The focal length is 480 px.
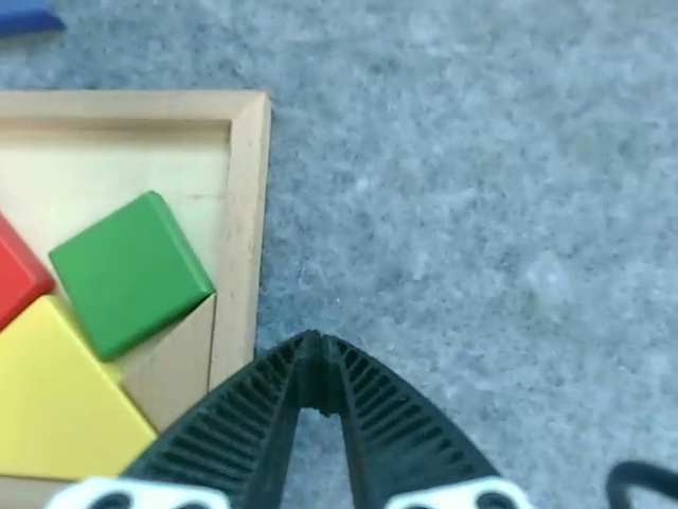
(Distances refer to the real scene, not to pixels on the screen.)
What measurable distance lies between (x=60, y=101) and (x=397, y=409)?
133 millimetres

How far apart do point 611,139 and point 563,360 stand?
0.06m

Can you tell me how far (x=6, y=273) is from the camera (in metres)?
0.14

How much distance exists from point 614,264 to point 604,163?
0.03m

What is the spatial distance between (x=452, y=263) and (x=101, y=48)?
5.18 inches

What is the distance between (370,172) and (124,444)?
100 mm

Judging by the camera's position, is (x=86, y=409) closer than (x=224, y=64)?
Yes

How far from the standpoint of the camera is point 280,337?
0.450 ft

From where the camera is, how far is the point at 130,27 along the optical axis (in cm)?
15.6

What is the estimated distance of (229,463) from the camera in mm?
82

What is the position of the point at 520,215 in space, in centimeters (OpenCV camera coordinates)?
(4.8, -1.1, 13.6)

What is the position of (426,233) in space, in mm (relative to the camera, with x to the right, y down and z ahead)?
(22, -6, 137)

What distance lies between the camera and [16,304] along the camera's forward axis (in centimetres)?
13.4

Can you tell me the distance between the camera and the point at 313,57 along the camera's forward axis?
0.15 m

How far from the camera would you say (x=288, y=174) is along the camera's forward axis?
0.471ft

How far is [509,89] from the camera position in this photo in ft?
0.46

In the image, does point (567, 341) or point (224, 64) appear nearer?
point (567, 341)

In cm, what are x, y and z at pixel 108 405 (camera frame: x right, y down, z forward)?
(-6.5, 4.0, 12.8)

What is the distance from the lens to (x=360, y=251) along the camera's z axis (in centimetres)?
13.8

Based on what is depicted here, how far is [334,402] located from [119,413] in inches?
2.38

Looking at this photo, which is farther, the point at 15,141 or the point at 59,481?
the point at 15,141
